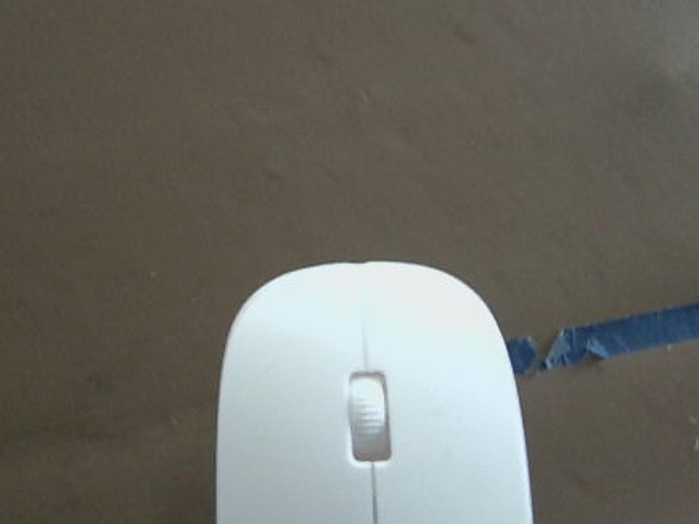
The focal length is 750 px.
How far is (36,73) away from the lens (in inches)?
8.07

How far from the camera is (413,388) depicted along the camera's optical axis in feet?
0.436

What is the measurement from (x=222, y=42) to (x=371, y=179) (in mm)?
58

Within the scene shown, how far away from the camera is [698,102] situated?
0.721ft

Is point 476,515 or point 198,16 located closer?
point 476,515

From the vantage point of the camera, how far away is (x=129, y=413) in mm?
208

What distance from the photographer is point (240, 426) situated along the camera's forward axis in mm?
132

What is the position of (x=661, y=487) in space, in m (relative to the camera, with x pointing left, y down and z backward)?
(-0.089, 0.065, -0.221)

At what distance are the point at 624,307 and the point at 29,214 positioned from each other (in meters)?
0.171

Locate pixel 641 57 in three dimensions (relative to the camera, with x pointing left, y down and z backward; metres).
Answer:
(-0.085, -0.060, -0.218)

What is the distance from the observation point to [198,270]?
20.9 cm

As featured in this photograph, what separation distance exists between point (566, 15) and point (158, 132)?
0.402 feet

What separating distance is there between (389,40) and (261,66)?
3.8 cm

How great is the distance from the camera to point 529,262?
0.711 feet

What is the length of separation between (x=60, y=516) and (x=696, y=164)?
206 millimetres

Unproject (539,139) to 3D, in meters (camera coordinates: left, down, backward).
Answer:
(-0.055, -0.036, -0.216)

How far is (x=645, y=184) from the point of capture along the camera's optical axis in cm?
21.9

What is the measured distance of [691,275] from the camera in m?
0.221

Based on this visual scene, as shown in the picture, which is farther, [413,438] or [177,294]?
[177,294]

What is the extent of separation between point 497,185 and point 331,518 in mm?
119

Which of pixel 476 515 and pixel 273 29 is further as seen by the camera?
pixel 273 29
